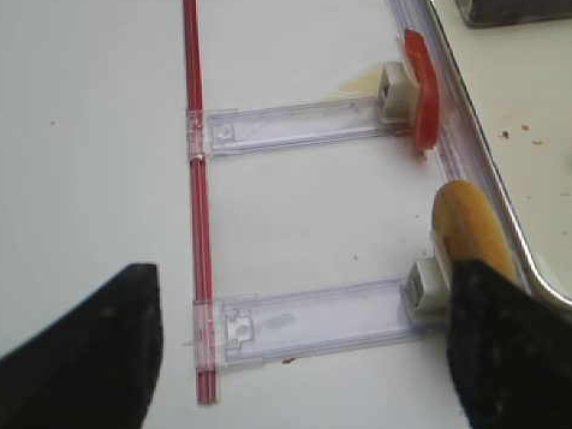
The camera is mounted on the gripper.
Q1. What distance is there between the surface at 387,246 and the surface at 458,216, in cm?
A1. I'd say 8.5 cm.

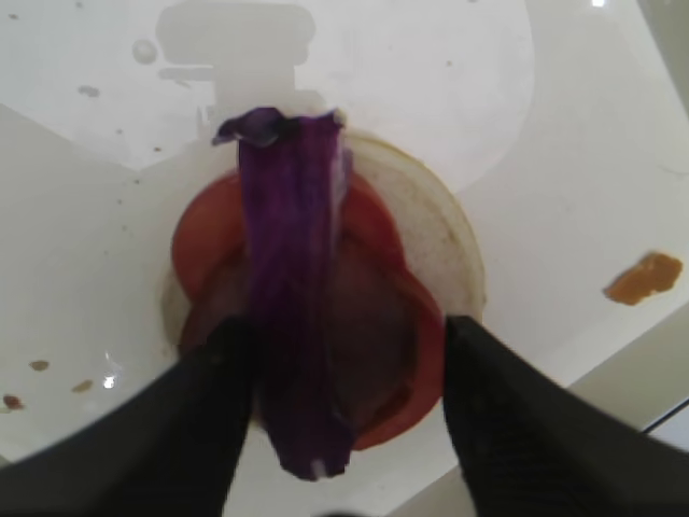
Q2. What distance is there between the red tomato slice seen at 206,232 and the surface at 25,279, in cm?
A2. I'd say 6.2 cm.

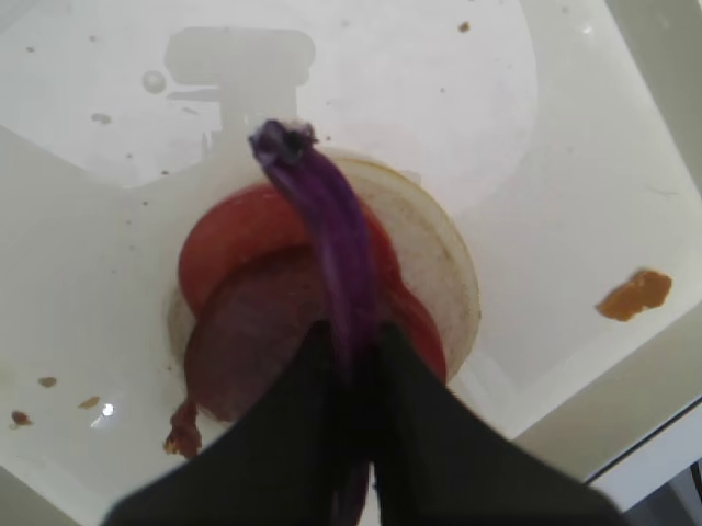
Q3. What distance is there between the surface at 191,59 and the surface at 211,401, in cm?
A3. I'd say 9.2 cm.

